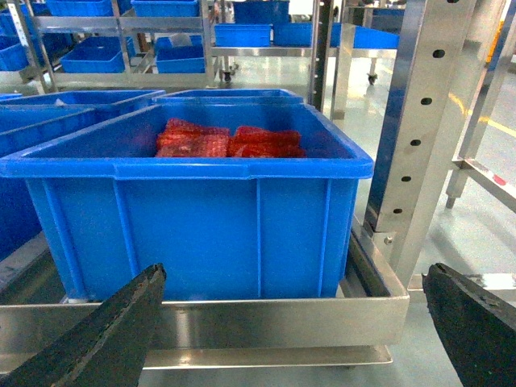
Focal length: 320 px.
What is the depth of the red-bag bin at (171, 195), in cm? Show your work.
Real size: about 31.2 cm
Endpoints: (31, 195), (355, 195)
Size in pixels = 355 - 31 = 324 px
Distance = focal length * real size / size in pixels = 320 * 31.2 / 324 = 30.8 cm
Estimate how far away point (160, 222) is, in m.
0.317
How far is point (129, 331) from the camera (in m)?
0.077
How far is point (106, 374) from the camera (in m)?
0.068
